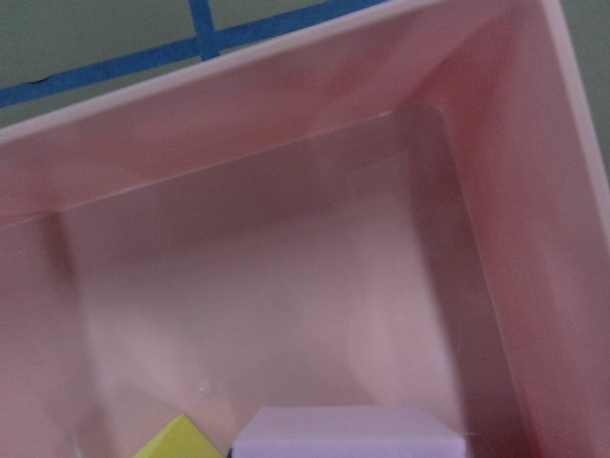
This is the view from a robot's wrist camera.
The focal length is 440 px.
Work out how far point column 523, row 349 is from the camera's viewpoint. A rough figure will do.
Estimated at 0.20 m.
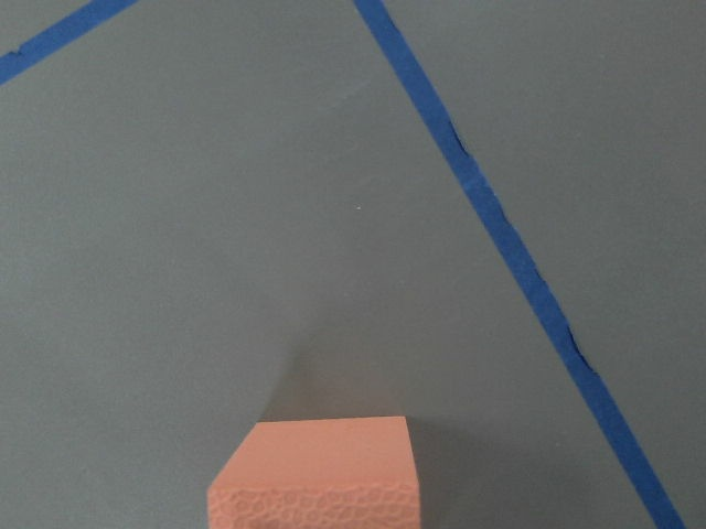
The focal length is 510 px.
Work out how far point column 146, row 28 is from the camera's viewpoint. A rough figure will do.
Estimated at 0.21 m.
